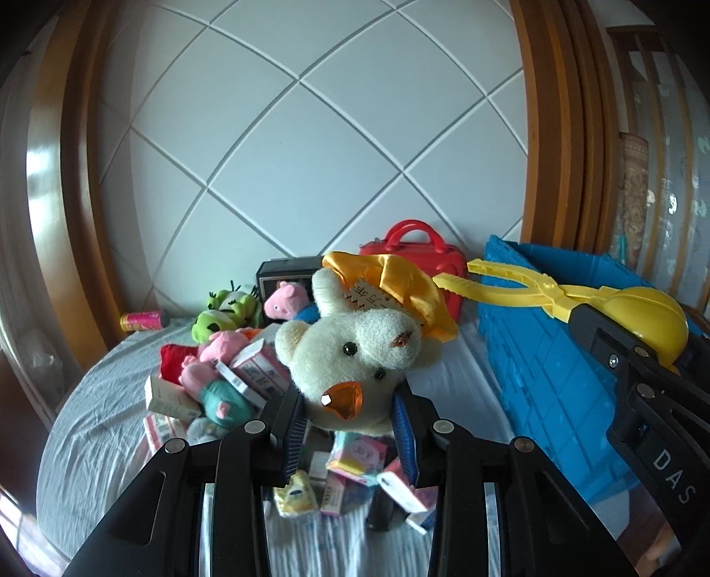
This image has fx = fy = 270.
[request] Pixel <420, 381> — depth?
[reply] 60.1 cm
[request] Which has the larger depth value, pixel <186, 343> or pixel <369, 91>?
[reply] pixel <186, 343>
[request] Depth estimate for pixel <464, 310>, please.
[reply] 87.3 cm
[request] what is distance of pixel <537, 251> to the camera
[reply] 57.1 cm
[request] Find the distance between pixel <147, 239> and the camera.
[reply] 74.6 cm
